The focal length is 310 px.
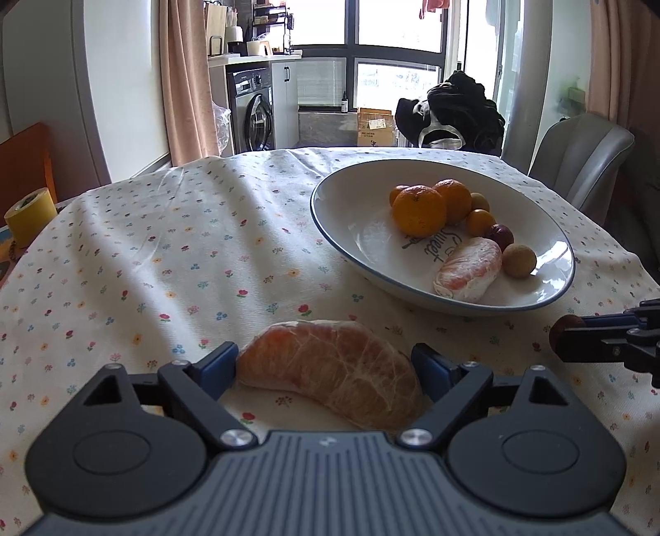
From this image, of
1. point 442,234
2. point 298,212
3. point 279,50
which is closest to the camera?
point 442,234

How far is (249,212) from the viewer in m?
0.266

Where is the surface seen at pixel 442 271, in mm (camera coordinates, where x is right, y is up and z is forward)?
(76, 3, 192)

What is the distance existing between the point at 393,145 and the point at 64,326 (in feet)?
7.888

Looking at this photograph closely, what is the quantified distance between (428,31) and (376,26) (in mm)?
438

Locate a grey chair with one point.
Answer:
(586,157)

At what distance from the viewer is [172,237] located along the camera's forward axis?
0.248m

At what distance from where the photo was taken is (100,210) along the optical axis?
299mm

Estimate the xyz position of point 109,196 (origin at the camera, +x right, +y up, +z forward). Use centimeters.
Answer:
(-29.8, 10.9, 33.5)

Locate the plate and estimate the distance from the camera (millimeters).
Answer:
[363, 235], 233 millimeters

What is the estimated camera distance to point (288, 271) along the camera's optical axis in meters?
0.205

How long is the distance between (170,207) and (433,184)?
27.2cm

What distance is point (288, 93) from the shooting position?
2.129 metres

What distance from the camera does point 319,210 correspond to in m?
0.209

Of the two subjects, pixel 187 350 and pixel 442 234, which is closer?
pixel 187 350

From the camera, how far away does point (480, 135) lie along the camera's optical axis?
3.159ft

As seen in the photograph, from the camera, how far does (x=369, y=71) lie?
7.397ft

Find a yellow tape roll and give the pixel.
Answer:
(31,215)

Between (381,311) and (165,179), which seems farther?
(165,179)

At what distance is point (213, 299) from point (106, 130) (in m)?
0.824
